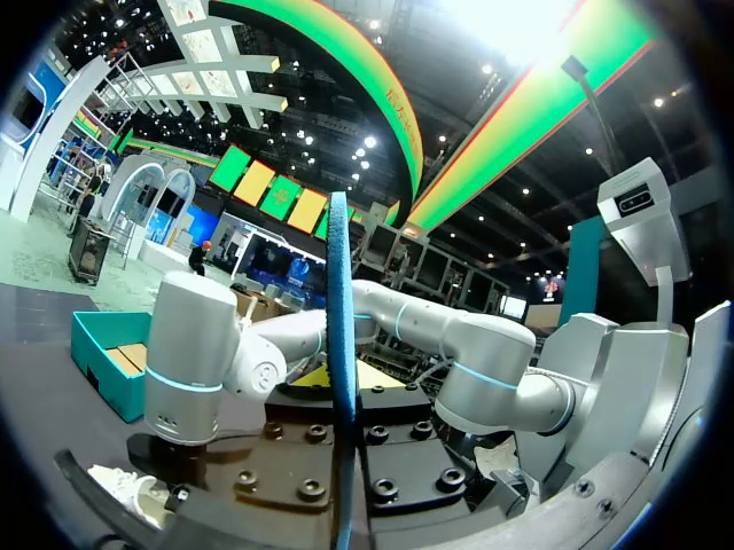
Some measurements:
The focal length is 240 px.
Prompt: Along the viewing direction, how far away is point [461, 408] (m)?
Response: 0.3

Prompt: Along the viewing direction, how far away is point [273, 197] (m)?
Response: 6.9

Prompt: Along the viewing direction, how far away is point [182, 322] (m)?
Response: 0.2

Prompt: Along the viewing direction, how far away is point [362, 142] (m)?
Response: 5.7

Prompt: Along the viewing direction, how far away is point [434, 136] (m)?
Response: 4.8

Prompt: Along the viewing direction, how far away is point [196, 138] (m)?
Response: 6.3

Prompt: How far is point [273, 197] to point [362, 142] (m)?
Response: 3.1

